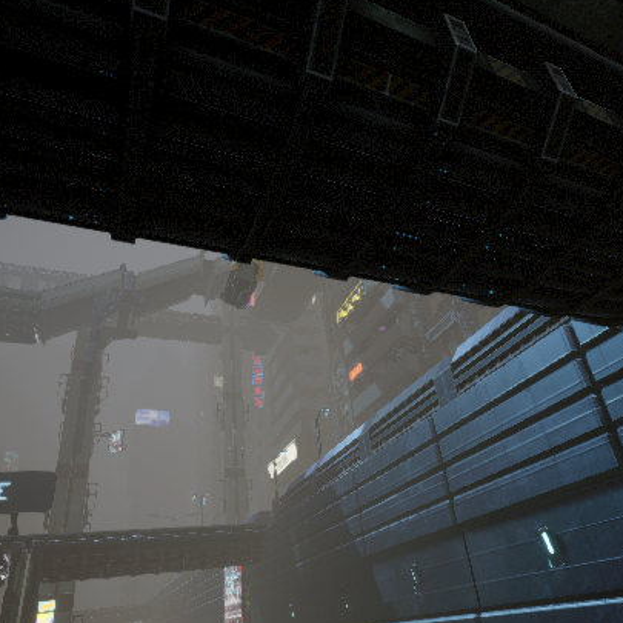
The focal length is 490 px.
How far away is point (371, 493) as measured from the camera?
19051 millimetres

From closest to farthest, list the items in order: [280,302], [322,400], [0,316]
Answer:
[0,316]
[280,302]
[322,400]

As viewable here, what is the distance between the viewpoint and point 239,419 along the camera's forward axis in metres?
56.4

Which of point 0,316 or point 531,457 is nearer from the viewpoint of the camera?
point 531,457

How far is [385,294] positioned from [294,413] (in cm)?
2645

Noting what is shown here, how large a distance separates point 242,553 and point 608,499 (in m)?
24.6

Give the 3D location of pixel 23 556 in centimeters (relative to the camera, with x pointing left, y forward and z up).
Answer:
(1627, 2794, -1403)

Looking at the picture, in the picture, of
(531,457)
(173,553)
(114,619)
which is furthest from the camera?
(114,619)

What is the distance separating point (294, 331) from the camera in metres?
67.3

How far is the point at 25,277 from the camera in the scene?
58173mm

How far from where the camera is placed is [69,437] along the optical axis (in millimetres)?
38817

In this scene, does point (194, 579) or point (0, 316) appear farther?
point (194, 579)

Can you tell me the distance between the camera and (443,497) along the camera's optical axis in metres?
15.0

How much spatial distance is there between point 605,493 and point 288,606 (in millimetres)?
21117

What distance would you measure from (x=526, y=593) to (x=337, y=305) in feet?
135

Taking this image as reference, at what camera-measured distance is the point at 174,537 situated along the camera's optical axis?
28.3m

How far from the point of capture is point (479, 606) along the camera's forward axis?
13.2 m

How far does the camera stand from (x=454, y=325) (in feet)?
108

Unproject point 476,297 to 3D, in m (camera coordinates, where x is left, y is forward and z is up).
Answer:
(-2.58, 7.56, 0.18)

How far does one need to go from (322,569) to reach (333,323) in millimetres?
32063

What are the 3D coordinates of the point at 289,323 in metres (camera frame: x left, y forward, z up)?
(2.43, 59.91, -1.78)

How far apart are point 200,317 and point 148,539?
38185mm
